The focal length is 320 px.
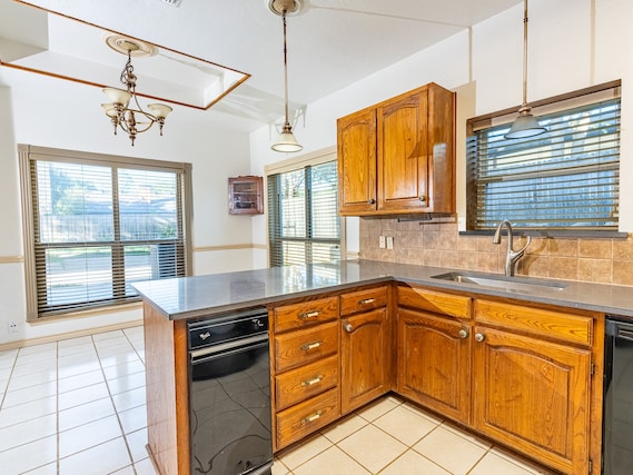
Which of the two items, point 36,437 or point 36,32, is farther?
point 36,32

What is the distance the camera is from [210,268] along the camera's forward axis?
4.90m

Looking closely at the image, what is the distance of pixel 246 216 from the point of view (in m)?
5.23

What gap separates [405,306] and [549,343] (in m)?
0.85

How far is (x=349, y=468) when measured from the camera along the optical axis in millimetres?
1718

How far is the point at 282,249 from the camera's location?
4.73 meters

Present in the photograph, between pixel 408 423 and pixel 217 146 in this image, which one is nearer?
pixel 408 423

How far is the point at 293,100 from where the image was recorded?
12.5 ft

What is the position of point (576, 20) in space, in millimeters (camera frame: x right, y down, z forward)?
(1556, -1296, 1871)

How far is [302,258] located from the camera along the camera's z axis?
428 cm

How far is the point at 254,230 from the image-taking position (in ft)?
17.3

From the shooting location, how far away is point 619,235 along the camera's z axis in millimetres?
1732

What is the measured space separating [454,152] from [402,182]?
0.47 m

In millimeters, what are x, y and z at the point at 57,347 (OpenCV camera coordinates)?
(-2784, 1185, 3606)

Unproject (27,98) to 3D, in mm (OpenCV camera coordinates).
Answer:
(-3041, -1467, 3542)

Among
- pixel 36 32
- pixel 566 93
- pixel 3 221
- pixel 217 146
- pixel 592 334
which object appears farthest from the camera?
pixel 217 146

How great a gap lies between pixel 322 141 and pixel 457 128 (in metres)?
1.66

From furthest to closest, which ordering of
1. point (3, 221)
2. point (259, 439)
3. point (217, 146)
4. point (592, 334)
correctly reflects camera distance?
point (217, 146), point (3, 221), point (259, 439), point (592, 334)

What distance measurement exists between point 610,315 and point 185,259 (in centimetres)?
457

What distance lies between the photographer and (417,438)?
6.33 ft

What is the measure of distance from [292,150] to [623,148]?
6.60 ft

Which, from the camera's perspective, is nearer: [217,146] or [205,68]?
[205,68]

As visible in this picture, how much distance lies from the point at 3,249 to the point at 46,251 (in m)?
0.34
